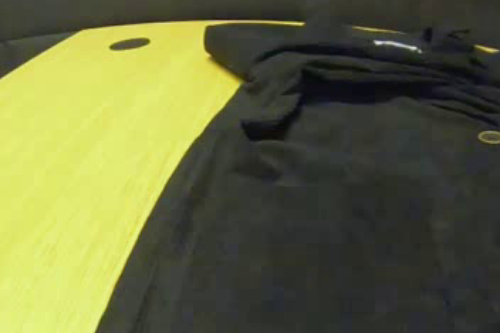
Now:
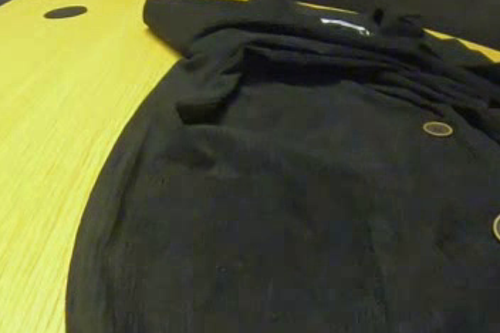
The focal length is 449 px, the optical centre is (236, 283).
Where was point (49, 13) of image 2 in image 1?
[114, 45]
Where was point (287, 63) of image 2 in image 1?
[344, 82]
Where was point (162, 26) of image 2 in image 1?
[223, 53]
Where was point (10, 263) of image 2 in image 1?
[91, 267]
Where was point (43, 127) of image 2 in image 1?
[118, 148]
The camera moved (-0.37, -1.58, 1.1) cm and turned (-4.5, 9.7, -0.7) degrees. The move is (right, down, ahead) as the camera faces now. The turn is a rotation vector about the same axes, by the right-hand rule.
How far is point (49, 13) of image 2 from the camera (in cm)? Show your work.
Match in image 1: (114, 45)
Lens distortion: too large to triangulate
Depth by eye ~ 40.3 cm
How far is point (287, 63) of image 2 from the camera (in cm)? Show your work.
Match in image 1: (344, 82)
Lens distortion: too large to triangulate
Depth by eye ~ 27.2 cm
